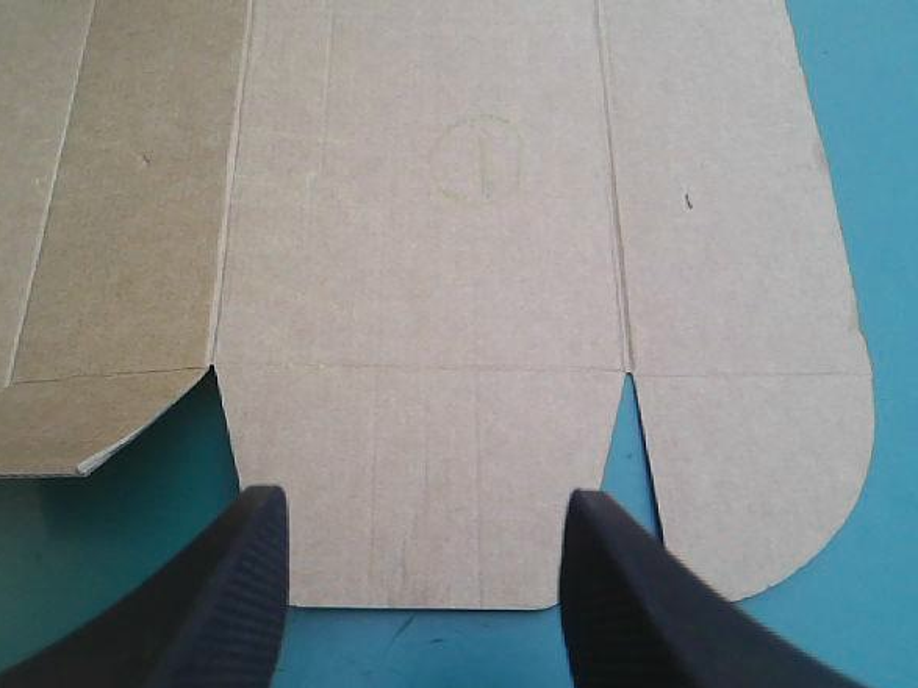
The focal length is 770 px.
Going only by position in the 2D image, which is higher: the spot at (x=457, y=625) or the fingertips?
the fingertips
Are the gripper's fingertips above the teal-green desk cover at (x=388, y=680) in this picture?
yes
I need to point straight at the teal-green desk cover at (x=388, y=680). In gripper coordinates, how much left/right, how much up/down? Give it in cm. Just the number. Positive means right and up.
(-1.2, -15.5)
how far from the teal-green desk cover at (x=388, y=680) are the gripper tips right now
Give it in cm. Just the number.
20.2
